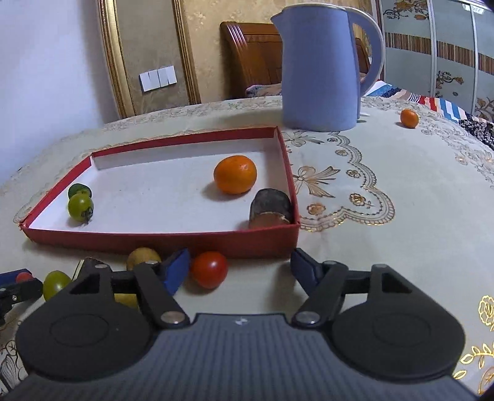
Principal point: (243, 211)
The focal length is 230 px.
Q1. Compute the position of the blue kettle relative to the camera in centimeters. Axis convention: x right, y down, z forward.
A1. 13.8, -17.7, 33.5

